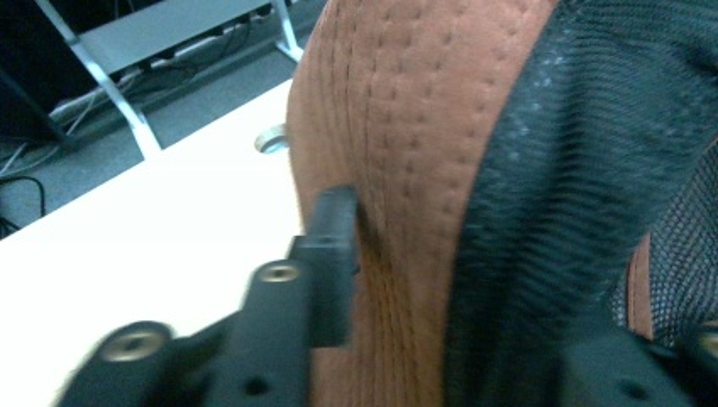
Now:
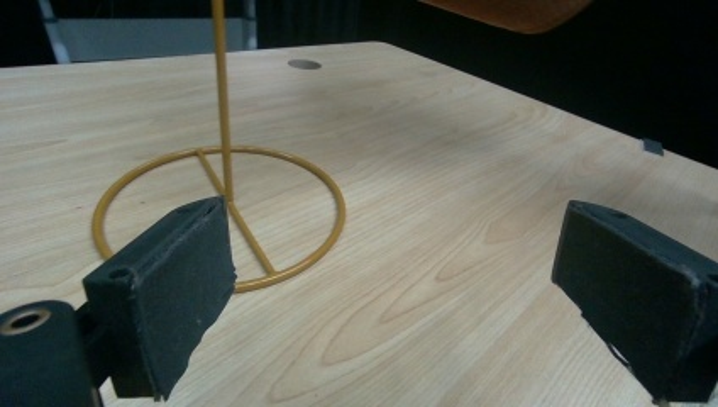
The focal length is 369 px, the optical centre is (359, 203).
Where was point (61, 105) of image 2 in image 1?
out of view
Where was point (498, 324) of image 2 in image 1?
out of view
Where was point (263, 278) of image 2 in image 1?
out of view
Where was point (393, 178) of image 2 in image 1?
out of view
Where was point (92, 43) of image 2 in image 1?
[119, 50]
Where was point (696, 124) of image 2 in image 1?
out of view
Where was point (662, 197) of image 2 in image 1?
out of view
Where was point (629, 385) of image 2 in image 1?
out of view
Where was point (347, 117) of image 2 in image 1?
hidden
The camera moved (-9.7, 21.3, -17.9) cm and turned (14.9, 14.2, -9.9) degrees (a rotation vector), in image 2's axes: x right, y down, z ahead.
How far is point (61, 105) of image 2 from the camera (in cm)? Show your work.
Same point in image 1: out of view, so can't triangulate
Estimated depth ≈ 34.5 cm
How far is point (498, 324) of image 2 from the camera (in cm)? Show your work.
Same point in image 1: out of view, so can't triangulate
Estimated depth ≈ 20.4 cm
